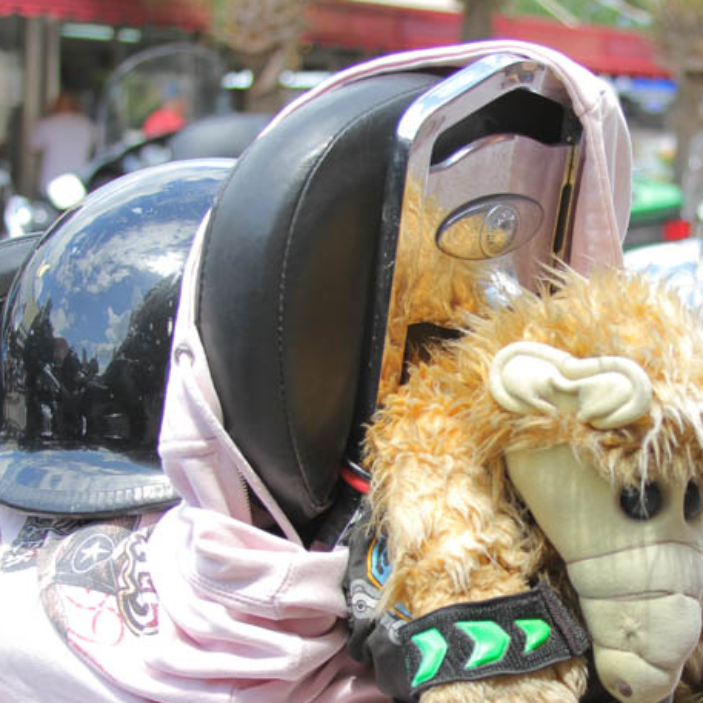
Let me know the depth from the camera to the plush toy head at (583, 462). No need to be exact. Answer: 1.2 m
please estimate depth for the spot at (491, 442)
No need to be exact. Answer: 1.2 m
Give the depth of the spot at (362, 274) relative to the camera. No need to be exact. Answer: 1.3 m
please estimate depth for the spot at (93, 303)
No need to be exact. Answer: 1.4 m
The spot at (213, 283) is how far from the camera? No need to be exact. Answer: 1.2 m
